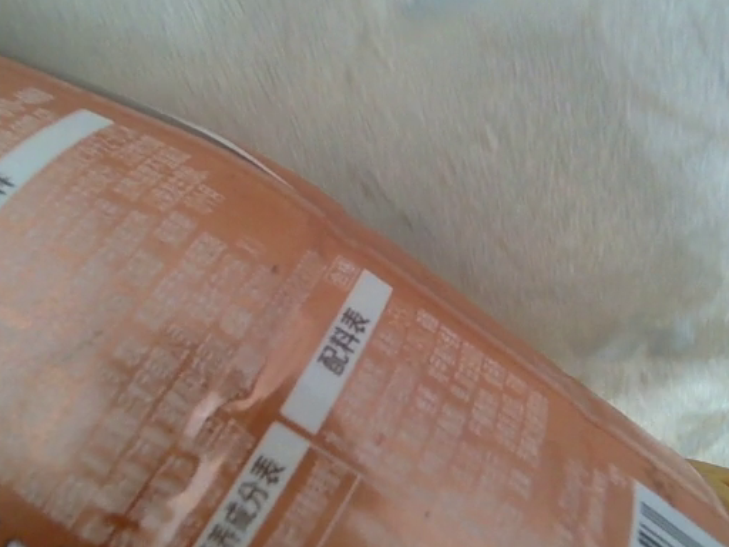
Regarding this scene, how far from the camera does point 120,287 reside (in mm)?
53

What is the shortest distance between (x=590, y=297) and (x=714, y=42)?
1.66 inches

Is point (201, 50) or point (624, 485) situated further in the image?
point (201, 50)

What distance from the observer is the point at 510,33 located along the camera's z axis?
3.14 inches

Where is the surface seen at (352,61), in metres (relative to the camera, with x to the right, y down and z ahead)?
(-0.002, -0.031, 0.082)

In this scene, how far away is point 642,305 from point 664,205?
18 mm

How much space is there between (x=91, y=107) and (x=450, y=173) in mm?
51

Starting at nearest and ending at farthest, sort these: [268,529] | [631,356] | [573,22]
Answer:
[268,529], [573,22], [631,356]

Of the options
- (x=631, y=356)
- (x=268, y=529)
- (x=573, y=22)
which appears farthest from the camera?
(x=631, y=356)

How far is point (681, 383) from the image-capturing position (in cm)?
10.4

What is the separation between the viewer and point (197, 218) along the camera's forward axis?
5.9 cm

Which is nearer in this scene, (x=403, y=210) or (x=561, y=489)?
(x=561, y=489)

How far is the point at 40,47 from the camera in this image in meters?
0.081

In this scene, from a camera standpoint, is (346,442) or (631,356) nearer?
(346,442)

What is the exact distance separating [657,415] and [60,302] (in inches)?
4.10

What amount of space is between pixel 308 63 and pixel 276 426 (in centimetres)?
5.4

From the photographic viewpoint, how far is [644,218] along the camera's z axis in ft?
0.298

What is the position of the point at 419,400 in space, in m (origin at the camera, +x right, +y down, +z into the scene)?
(0.006, 0.013, 0.056)

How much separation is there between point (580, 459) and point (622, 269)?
0.149 ft

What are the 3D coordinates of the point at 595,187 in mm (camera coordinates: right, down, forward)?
(37, -14, 89)

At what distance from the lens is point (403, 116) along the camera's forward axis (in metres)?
0.085

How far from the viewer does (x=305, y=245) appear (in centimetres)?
6.1

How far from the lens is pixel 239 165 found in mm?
67
